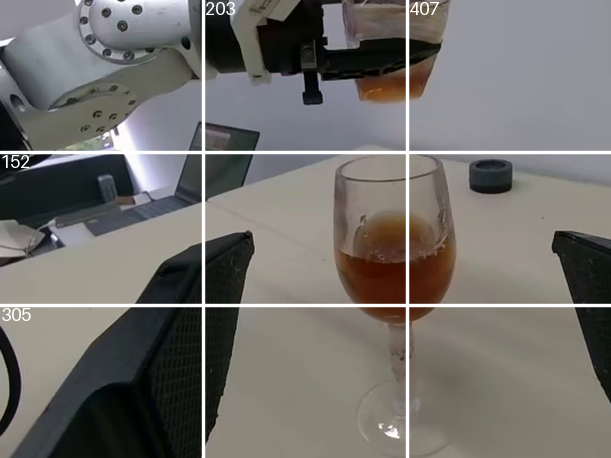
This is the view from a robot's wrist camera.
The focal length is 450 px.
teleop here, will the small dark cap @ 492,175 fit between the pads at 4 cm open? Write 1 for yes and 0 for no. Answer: 0
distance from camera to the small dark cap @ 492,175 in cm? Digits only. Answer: 63.6
